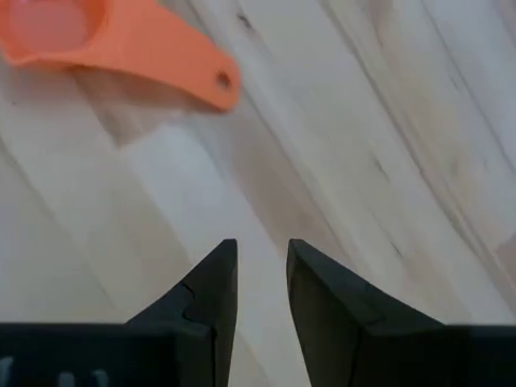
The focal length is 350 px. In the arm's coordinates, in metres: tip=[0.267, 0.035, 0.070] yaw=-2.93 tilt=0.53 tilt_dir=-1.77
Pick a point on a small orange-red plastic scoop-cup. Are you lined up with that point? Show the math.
Small orange-red plastic scoop-cup: at (120, 36)
Going straight down, the gripper lands at: (217, 247)
Error right in the picture ≈ -0.052 m
Error up in the picture ≈ 0.097 m
Picture right, in the arm's axes = (cos(yaw), sin(yaw)) = (cos(-2.93), sin(-2.93)) = (-0.978, -0.210)
Picture up, in the arm's axes = (-sin(yaw), cos(yaw)) = (0.210, -0.978)
Move = error right × picture right + error up × picture up = -0.052 × (-0.978, -0.210) + 0.097 × (0.210, -0.978) = (0.071, -0.084) m
New position = tip + move = (0.267, 0.035) + (0.071, -0.084) = (0.338, -0.049) m
Length of the move = √(0.071² + (-0.084)²) = 0.110 m
Lined up (within 0.02 m)? 0.110 ≥ 0.02, so no
